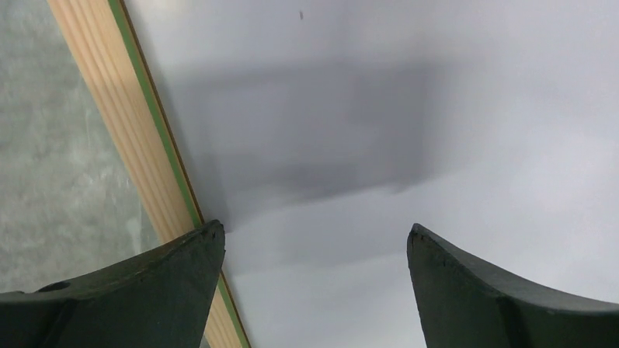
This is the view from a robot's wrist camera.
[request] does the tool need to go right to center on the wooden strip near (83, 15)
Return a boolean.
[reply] false
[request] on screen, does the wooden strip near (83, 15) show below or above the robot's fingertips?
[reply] above
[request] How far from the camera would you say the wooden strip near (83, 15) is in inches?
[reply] 4.1 inches
